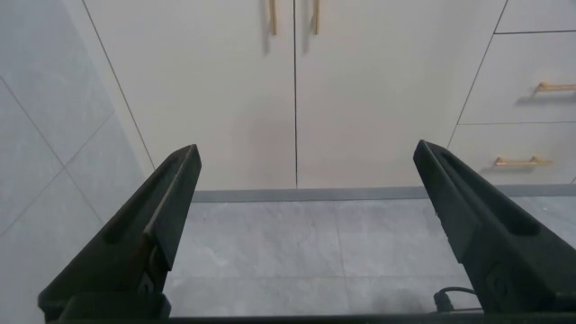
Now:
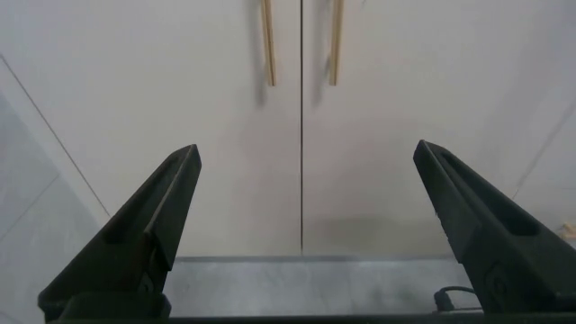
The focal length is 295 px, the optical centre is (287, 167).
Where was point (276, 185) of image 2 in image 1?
[276, 120]
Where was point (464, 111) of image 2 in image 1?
[408, 58]
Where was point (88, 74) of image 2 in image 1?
[150, 27]
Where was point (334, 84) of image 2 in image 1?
[316, 34]
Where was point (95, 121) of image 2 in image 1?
[150, 63]
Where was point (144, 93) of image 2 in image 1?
[186, 42]
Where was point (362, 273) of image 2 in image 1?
[345, 209]
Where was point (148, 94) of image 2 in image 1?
[189, 43]
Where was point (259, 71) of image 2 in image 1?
[265, 26]
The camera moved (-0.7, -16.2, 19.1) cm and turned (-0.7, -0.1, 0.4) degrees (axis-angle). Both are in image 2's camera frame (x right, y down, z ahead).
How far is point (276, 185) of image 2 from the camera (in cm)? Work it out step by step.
In image 1: (276, 120)
Lens distortion: small
Corrected for the turn = (276, 120) rotated by (0.7, 0.1, -0.4) degrees = (276, 116)
Parallax in y = 116 - 185 = -69 px
Pixels from centre = 116 - 167 = -51 px
Depth = (focal length · move down - pixels from centre · move ahead) / parallax = (295 · (-16.2) - (-51) · 19.1) / (-69) = (-4779 - (-974.1)) / (-69) = -3804.9 / (-69) = 55.1 cm
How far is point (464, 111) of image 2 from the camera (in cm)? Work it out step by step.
In image 1: (408, 58)
Lens distortion: small
Corrected for the turn = (408, 58) rotated by (0.7, 0.1, -0.4) degrees = (408, 53)
Parallax in y = 53 - 111 = -58 px
Pixels from centre = 53 - 167 = -114 px
Depth = (focal length · move down - pixels from centre · move ahead) / parallax = (295 · (-16.2) - (-114) · 19.1) / (-58) = (-4779 - (-2177.4)) / (-58) = -2601.6 / (-58) = 44.9 cm
